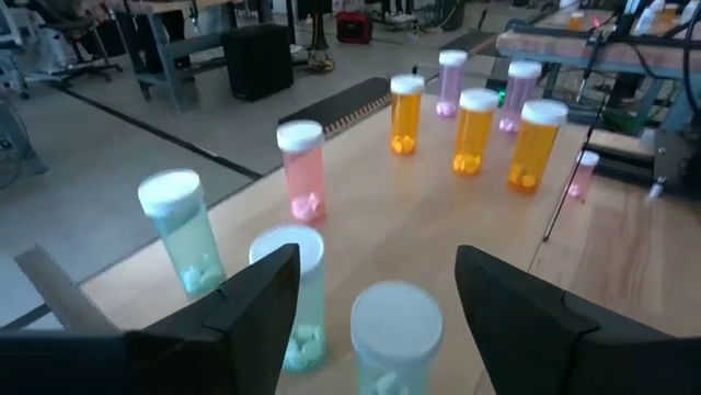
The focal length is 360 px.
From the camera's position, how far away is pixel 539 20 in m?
1.624

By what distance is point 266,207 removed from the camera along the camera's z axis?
0.249m

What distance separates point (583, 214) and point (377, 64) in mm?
3827

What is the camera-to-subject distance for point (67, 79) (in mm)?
3450

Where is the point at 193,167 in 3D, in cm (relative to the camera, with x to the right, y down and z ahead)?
(-99.9, -20.7, 221.5)

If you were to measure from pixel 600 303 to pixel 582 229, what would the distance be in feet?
0.394

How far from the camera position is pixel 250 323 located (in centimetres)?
6.5

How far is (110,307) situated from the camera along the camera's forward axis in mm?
180

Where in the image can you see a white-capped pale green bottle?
(394, 346)

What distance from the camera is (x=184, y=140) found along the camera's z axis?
2.505m

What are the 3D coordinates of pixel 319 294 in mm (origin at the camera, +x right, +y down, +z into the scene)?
(-13, 35, 133)

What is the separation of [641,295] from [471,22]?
5.966 metres

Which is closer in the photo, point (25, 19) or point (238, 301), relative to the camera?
point (238, 301)

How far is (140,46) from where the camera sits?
116.13 inches

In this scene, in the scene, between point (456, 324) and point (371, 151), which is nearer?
point (456, 324)

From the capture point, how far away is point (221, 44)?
3.019 meters

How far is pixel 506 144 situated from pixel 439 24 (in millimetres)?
5744

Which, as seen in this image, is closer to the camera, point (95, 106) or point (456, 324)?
point (456, 324)
